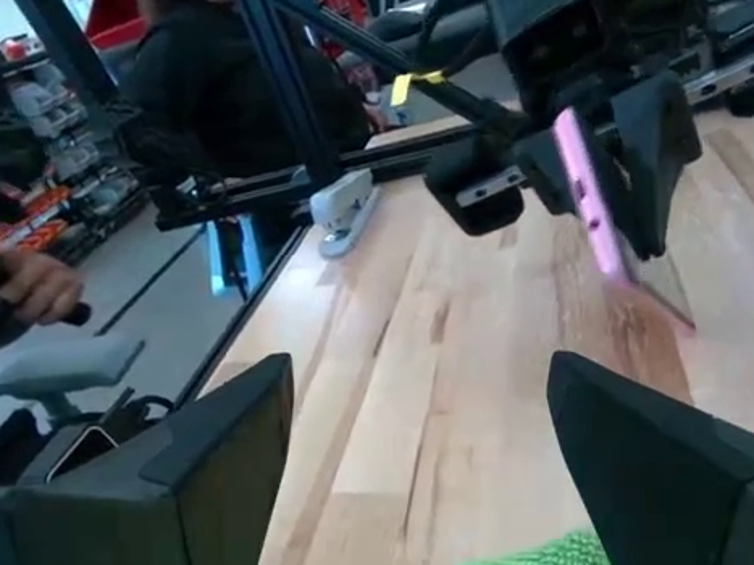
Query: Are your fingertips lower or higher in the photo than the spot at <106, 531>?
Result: higher
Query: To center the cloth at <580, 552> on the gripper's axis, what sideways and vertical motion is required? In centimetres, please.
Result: 7.0 cm right, 11.4 cm down
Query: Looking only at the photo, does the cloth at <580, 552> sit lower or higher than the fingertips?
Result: lower
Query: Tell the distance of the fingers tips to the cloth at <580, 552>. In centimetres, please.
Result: 14.7 cm
